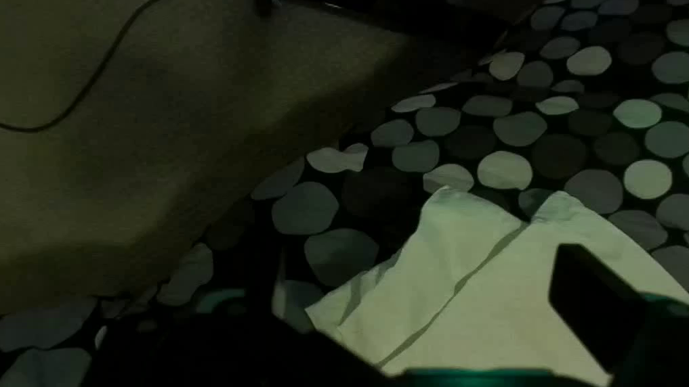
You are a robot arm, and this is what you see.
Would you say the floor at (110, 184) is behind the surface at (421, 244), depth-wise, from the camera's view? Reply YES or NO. YES.
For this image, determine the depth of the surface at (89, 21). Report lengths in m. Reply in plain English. Measured from the camera, the surface at (89, 21) is 1.100 meters away.
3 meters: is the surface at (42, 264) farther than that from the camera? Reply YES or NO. NO.
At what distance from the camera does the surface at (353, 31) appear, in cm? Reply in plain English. From the viewpoint of this photo, the surface at (353, 31) is 117.6 centimeters away.
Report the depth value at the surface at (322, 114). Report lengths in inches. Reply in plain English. In camera coordinates, the surface at (322, 114) has a depth of 46.5 inches.
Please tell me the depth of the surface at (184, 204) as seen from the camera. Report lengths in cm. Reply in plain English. In camera coordinates, the surface at (184, 204) has a depth of 116.3 centimeters.
